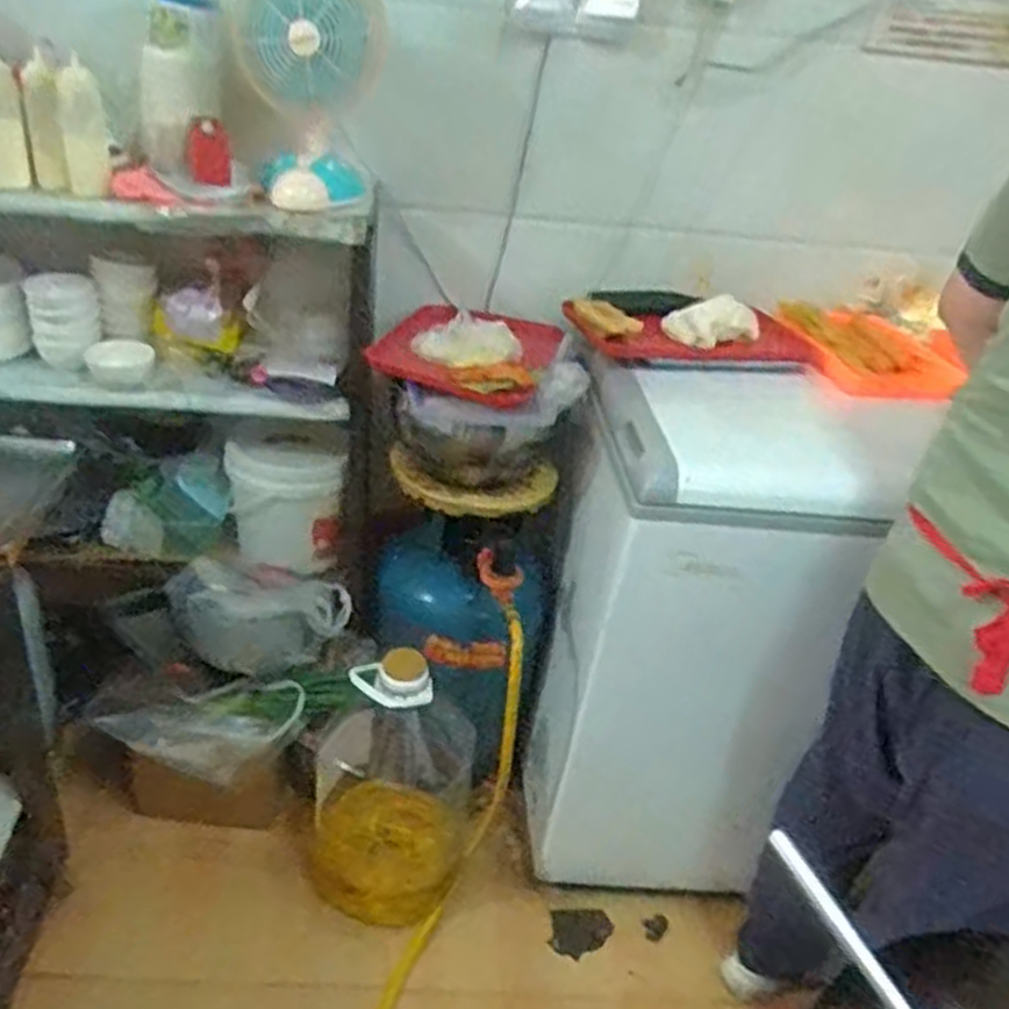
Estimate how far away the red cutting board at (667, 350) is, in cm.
148.3
